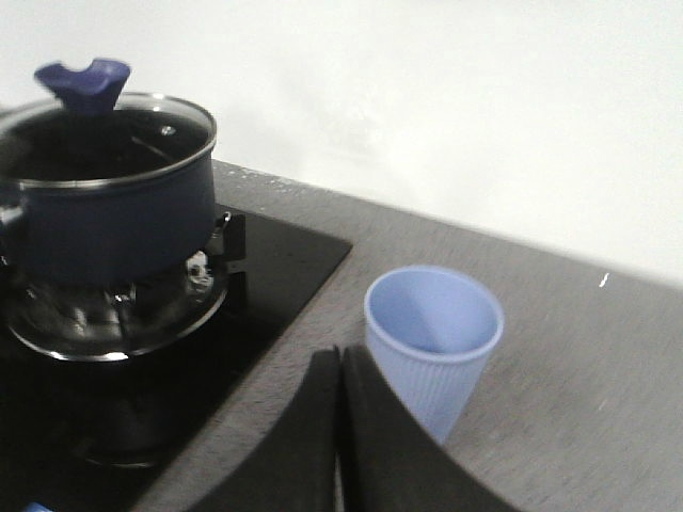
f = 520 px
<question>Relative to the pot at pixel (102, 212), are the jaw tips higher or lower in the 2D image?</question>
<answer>lower</answer>
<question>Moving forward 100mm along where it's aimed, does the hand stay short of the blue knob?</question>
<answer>yes</answer>
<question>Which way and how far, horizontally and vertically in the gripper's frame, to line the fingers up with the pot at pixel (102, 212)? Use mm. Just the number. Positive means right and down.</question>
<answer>(-150, 26)</answer>
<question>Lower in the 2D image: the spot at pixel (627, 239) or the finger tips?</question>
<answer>the finger tips</answer>
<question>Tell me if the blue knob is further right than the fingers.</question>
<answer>no</answer>
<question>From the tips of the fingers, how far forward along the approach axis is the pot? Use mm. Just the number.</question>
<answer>214</answer>
